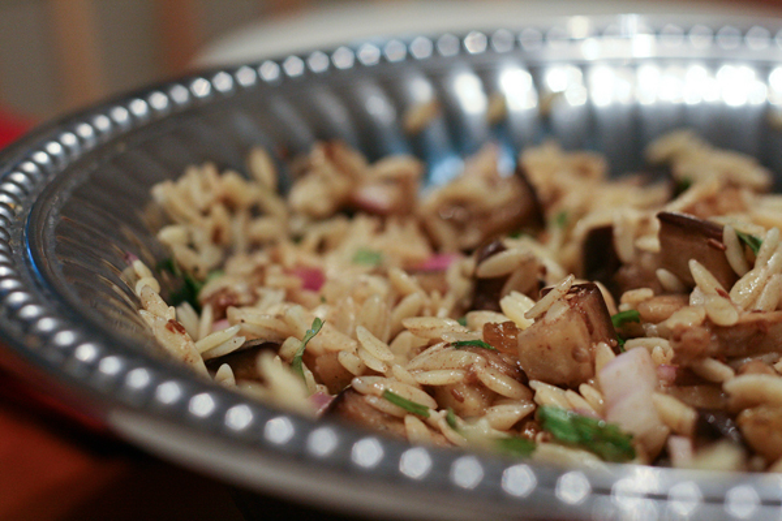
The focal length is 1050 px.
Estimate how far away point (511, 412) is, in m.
0.201
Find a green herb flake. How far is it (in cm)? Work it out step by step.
Location: (588, 434)
Edge pixels: (538, 413), (635, 455)
Apparent size = sqrt((635 - 538)**2 + (455 - 413)**2) = 106 px
Physical size ~ 1.9 cm
Depth = focal length * physical size / apparent size = 1050 * 1.9 / 106 = 18.8 cm
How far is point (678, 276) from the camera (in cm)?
22.9
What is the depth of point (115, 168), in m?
0.256
